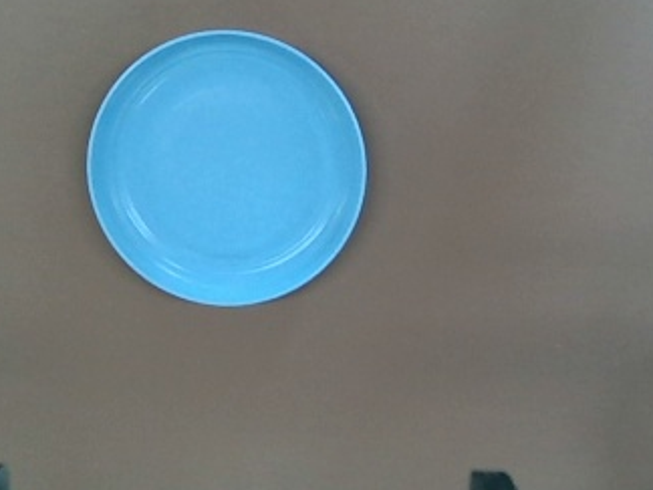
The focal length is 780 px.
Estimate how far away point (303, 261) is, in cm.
57.7
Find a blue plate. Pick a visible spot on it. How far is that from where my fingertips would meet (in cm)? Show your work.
Where the fingertips would meet: at (247, 488), depth ≈ 16.4 cm
Blue plate: at (224, 146), depth ≈ 56.7 cm
Forward = object depth − fingertip depth = 56.7 − 16.4 = 40.3 cm
Right of the fingertips ≈ -4.3 cm
Down from the fingertips ≈ -10.2 cm
Distance = √(forward² + right² + down²) = √(40.3² + (-4.3)² + (-10.2)²) = 41.8 cm
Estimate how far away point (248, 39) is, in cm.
54.2
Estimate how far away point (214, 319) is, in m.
0.600
